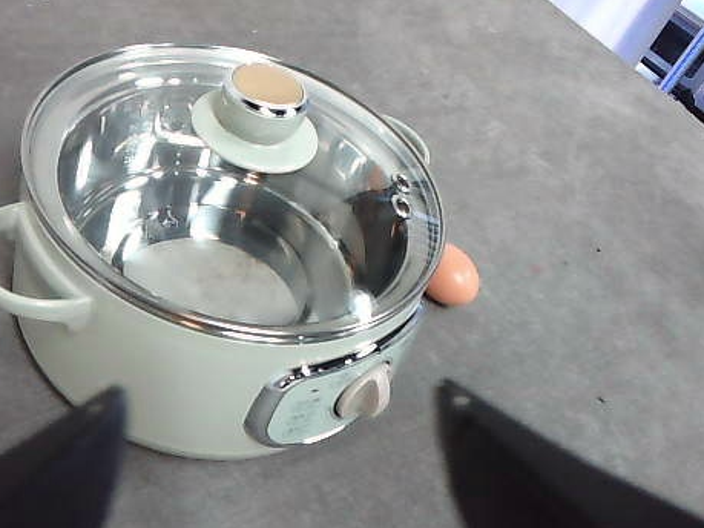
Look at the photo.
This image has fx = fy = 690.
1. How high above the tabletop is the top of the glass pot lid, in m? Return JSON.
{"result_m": 0.189}
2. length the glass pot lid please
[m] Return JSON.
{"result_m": 0.231}
